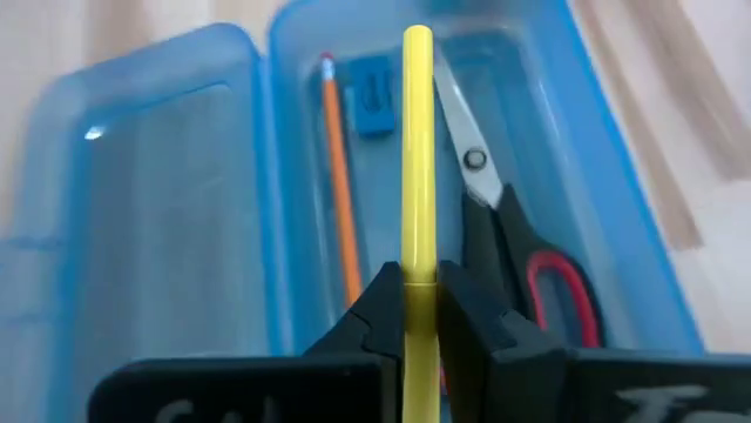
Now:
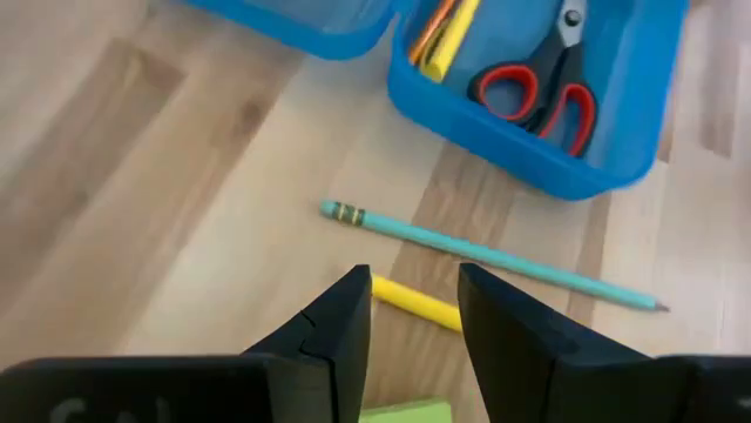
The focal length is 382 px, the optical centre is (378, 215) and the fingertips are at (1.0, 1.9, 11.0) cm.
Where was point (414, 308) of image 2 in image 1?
out of view
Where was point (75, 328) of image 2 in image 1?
out of view
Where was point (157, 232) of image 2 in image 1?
out of view
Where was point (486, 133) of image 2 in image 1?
out of view
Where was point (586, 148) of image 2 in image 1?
[601, 332]
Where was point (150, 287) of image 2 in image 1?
out of view
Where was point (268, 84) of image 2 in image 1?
out of view
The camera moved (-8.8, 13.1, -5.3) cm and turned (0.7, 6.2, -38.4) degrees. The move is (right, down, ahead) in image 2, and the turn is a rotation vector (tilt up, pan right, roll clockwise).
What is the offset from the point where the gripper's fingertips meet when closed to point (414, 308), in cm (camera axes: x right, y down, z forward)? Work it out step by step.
In image 1: out of view, so can't triangulate
Estimated depth ≈ 17.8 cm
Right of the camera = (x − centre x) × depth / focal length = (414 − 378) × 17.8 / 382 = 1.7 cm
Down from the camera = (y − centre y) × depth / focal length = (308 − 215) × 17.8 / 382 = 4.3 cm
Offset = (right, down, depth) − fingertips = (1.7, 4.3, 17.8) − (1.0, 1.9, 11.0) = (0.7, 2.4, 6.8) cm
Between the fingers? no
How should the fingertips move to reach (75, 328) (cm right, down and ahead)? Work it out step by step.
In image 1: out of view, so can't triangulate
Estimated depth ≈ 15.5 cm
Right of the camera ≈ -12.5 cm
Down from the camera ≈ 4.6 cm
Offset = (right, down, depth) − fingertips = (-12.5, 4.6, 15.5) − (1.0, 1.9, 11.0) = (-13.5, 2.7, 4.5) cm
Between the fingers? no
